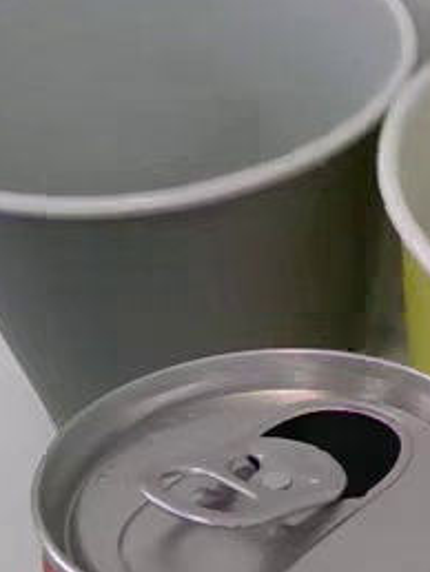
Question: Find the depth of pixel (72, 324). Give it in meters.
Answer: 0.315 m or so.

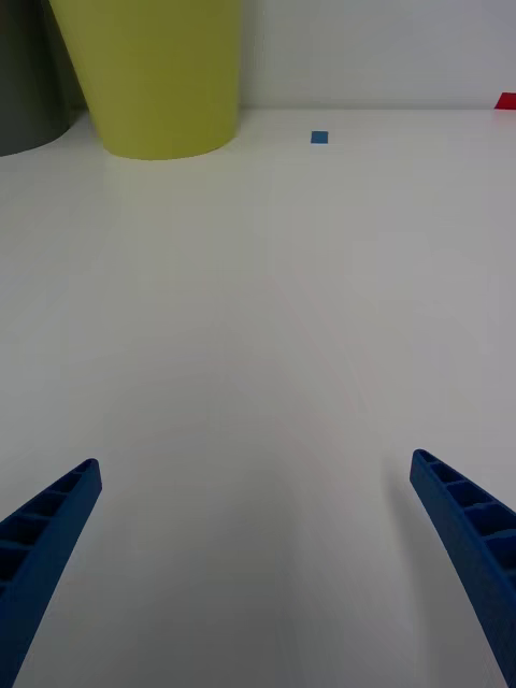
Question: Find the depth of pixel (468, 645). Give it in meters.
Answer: 0.138 m or so.

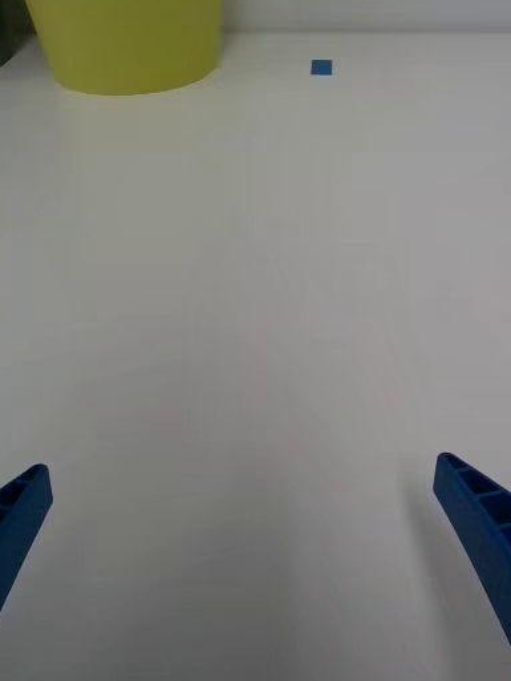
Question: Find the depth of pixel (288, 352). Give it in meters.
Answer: 0.228 m or so.

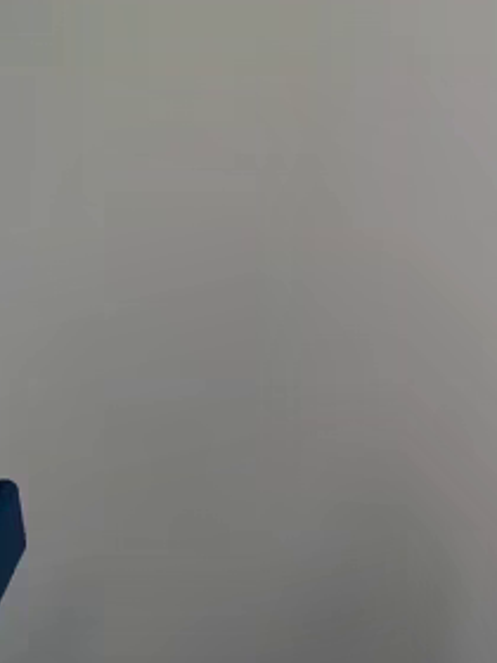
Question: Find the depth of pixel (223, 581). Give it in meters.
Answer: 0.182 m or so.

